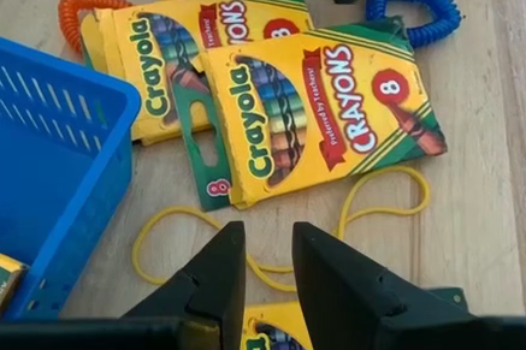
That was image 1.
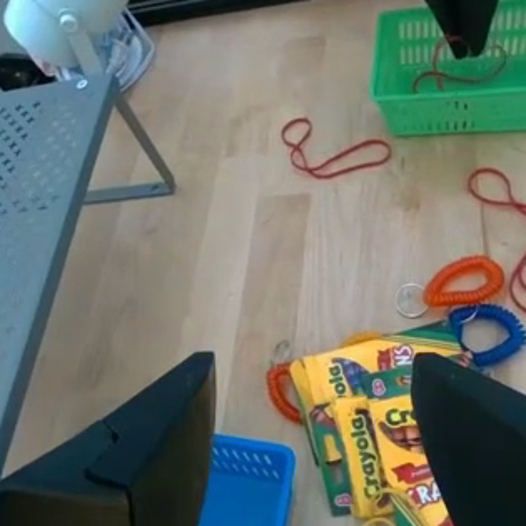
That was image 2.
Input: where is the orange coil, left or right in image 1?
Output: left
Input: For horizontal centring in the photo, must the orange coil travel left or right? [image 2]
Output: left
